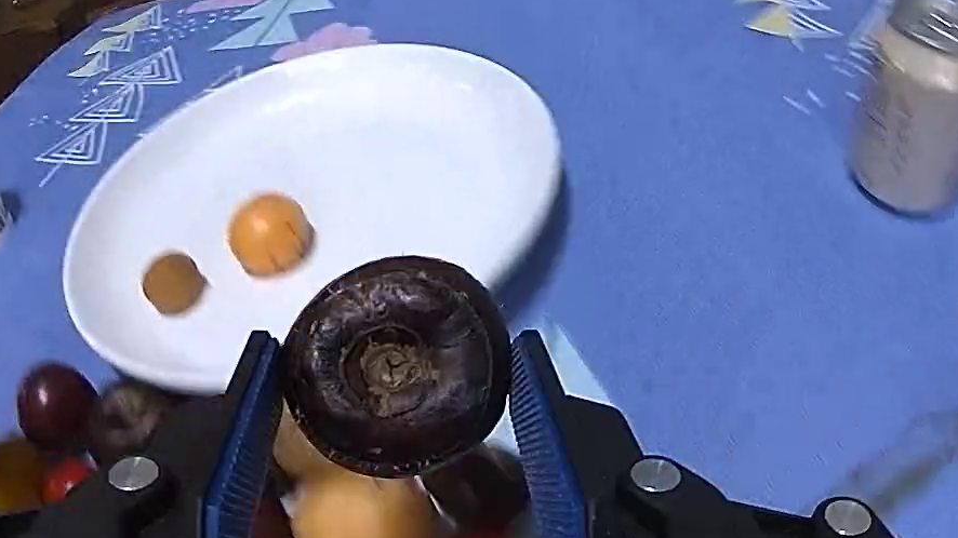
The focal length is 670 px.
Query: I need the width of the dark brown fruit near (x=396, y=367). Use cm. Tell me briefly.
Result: Approximately 4.3 cm.
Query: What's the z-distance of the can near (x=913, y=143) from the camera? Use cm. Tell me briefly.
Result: 22.9 cm, roughly.
